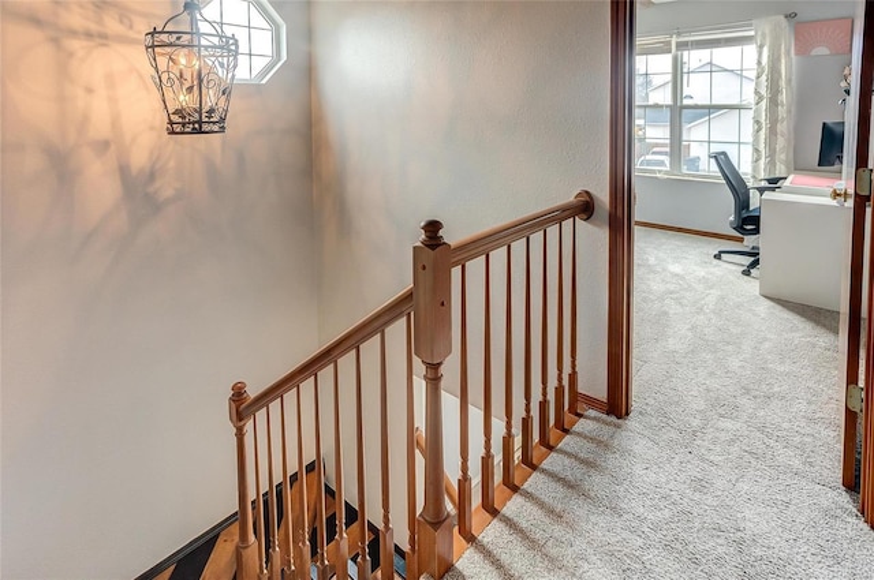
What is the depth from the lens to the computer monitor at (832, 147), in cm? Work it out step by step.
Edge pixels: (833, 121), (829, 167)
Real size across the view ≈ 34.6 cm
Size in the image = √((833 − 829)² + (167 − 121)²) = 46 px
Focal length ≈ 650 px
Distance = focal length × real size ÷ size in the image = 650 × 34.6 ÷ 46 = 488.9 cm
